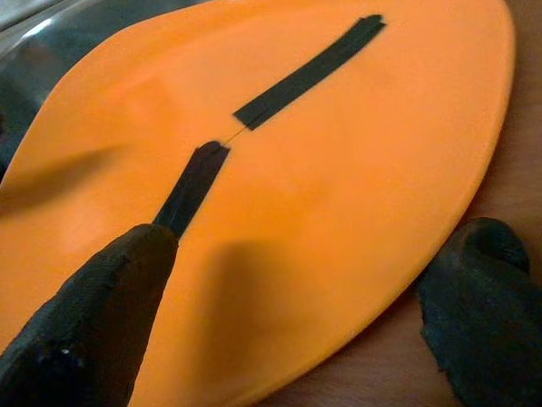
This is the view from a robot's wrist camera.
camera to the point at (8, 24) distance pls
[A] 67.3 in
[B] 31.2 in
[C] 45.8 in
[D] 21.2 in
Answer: [D]
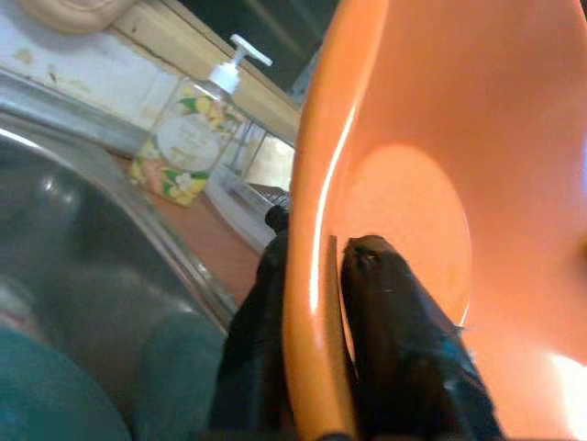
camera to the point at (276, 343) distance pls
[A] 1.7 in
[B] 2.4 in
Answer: [B]
